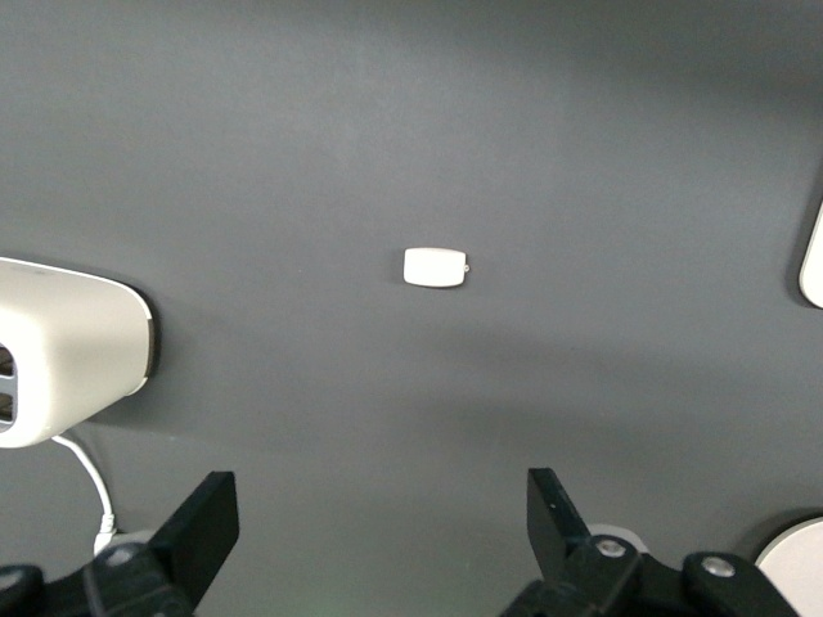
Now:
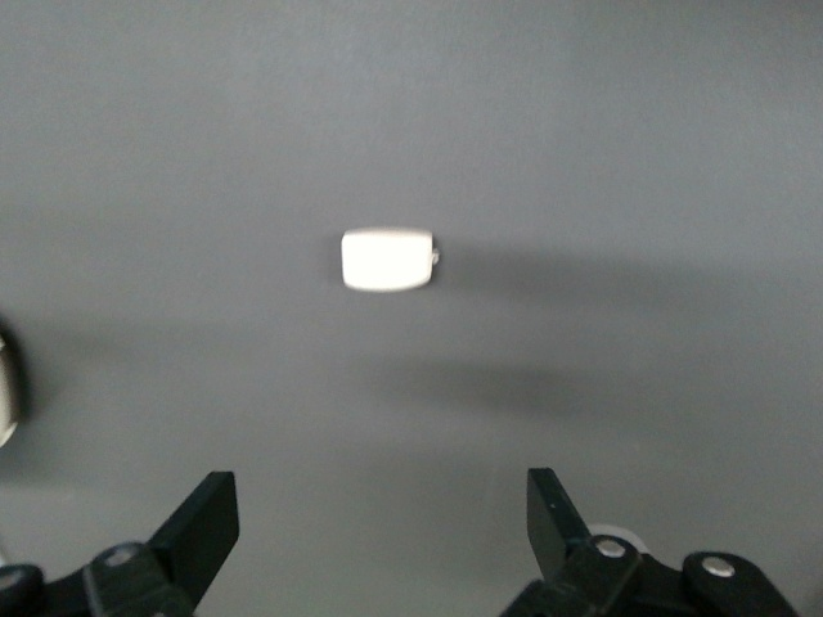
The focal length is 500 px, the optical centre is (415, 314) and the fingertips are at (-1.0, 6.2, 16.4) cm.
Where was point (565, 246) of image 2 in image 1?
[556, 266]
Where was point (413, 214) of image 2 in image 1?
[453, 239]
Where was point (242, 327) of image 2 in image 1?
[326, 309]
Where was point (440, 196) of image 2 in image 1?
[472, 228]
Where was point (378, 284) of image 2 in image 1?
[427, 283]
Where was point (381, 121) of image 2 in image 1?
[436, 177]
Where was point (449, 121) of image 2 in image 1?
[481, 180]
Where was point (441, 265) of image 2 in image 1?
[470, 274]
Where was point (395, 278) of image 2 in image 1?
[439, 279]
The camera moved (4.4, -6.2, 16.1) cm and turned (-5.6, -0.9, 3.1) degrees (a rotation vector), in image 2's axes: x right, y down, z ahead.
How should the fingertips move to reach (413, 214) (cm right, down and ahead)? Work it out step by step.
Same point in image 1: (453, 239)
Lens distortion: small
Corrected for the turn = (453, 239) rotated by (5.6, 0.9, -3.1) degrees = (456, 186)
Disparity in x = 456 − 413 = 43 px
Pixels from centre = 456 − 415 = 41 px
Depth = (focal length × move right − pixels from centre × move ahead) / disparity = (500 × 4.4 − 41 × 16.1) / 43 = (2200 − 660.1) / 43 = 1539.9 / 43 = 35.8 cm
Right of the camera = (x − centre x) × depth / focal length = (413 − 415) × 35.8 / 500 = -0.1 cm
Down from the camera = (y − centre y) × depth / focal length = (214 − 314) × 35.8 / 500 = -7.2 cm
From the fingertips = (right, down, depth) − fingertips = (-0.1, -7.2, 35.8) − (-1.0, 6.2, 16.4) = (0.9, -13.4, 19.4) cm
Between the fingers? no
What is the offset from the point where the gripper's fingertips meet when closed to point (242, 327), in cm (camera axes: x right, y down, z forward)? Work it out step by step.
Same point in image 1: (326, 309)
Lens distortion: small
Corrected for the turn = (326, 309) rotated by (5.6, 0.9, -3.1) degrees = (332, 265)
Disparity in x = 332 − 242 = 90 px
Pixels from centre = 332 − 415 = -83 px
Depth = (focal length × move right − pixels from centre × move ahead) / disparity = (500 × 4.4 − (-83) × 16.1) / 90 = (2200 − (-1336.3)) / 90 = 3536.3 / 90 = 39.3 cm
Right of the camera = (x − centre x) × depth / focal length = (242 − 415) × 39.3 / 500 = -13.6 cm
Down from the camera = (y − centre y) × depth / focal length = (327 − 314) × 39.3 / 500 = 1.0 cm
From the fingertips = (right, down, depth) − fingertips = (-13.6, 1.0, 39.3) − (-1.0, 6.2, 16.4) = (-12.6, -5.2, 22.9) cm
Between the fingers? no
